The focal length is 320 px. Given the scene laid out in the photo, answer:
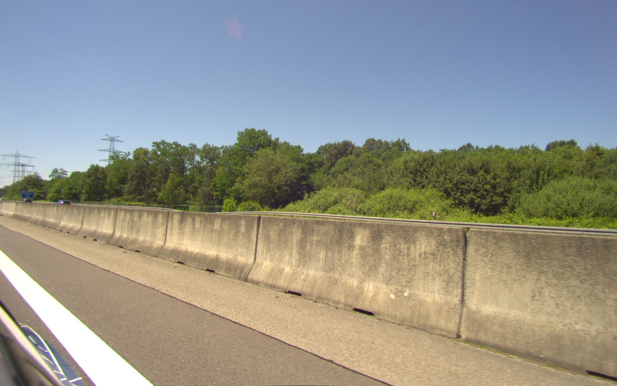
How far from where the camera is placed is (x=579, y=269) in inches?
114

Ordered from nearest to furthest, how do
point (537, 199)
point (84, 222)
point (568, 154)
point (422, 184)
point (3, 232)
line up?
point (84, 222) → point (3, 232) → point (537, 199) → point (422, 184) → point (568, 154)

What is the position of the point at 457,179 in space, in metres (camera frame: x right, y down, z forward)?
(17.66, -1.37, 36.85)

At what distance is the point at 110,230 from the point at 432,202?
92.1 ft

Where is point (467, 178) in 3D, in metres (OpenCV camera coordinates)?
(18.64, -1.52, 36.56)

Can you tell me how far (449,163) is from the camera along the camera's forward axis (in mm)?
39393

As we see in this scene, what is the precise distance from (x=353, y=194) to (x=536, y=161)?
1949cm

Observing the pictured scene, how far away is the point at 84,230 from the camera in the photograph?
12.2 m

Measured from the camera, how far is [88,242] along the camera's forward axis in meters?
10.6

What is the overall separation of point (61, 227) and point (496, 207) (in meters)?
39.1

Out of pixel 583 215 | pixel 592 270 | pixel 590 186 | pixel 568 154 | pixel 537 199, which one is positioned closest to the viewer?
pixel 592 270

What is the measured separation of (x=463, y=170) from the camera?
125ft

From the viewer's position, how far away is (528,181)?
3280 cm

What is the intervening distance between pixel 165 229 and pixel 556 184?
102 feet

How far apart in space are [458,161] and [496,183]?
4.65m

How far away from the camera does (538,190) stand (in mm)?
32619

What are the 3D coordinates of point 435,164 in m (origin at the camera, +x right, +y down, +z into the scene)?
(16.73, -3.41, 40.59)

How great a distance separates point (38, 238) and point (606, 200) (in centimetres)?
3201

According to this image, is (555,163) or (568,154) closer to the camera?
(555,163)

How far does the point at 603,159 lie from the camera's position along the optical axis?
52625mm

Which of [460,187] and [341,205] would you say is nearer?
[341,205]

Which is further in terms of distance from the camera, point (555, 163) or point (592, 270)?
point (555, 163)

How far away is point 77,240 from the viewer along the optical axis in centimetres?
1107
